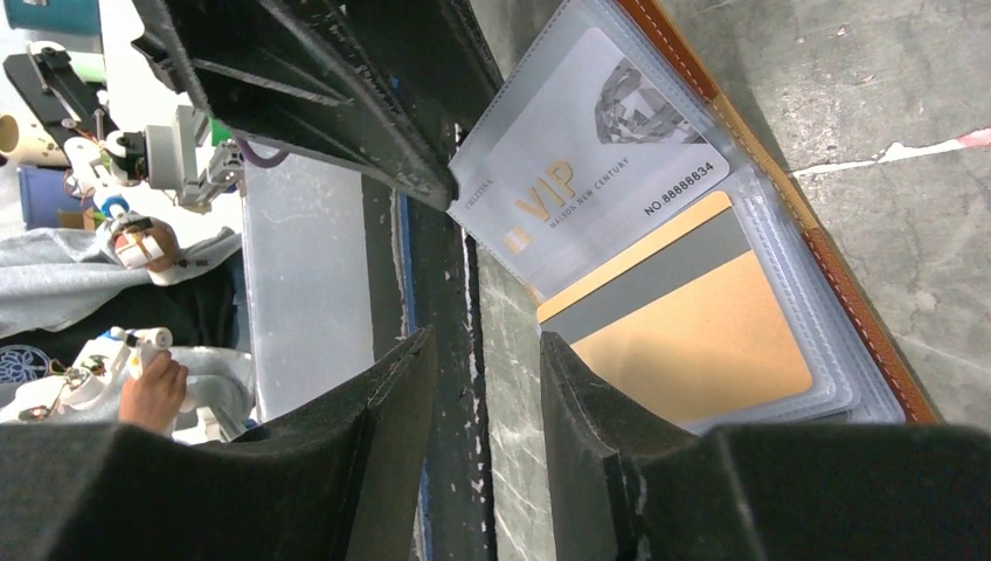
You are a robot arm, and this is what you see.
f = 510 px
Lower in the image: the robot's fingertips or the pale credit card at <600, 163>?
In the image, the robot's fingertips appear lower than the pale credit card at <600, 163>.

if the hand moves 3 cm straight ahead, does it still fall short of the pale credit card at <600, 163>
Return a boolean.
true

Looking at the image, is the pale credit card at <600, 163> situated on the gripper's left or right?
My answer: right.

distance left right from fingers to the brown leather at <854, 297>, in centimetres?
Around 9.0 cm right.

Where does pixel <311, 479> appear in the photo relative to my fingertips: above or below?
Pixel <311, 479> appears below the fingertips in the photo.

